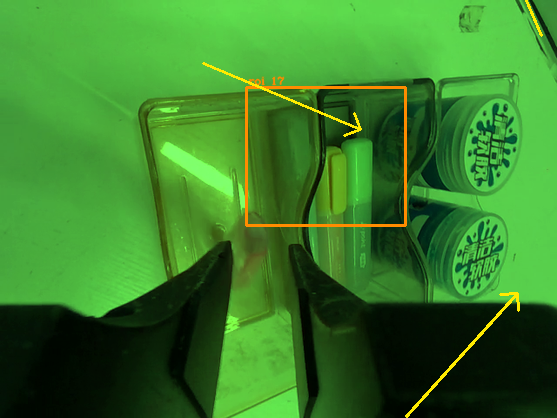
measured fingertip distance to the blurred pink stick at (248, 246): 6.6 cm
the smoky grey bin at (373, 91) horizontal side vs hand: right
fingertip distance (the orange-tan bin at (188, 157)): 8.5 cm
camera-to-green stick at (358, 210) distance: 24.5 cm
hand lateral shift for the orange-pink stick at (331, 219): 4.6 cm to the right
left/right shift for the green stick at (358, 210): 6.6 cm to the right
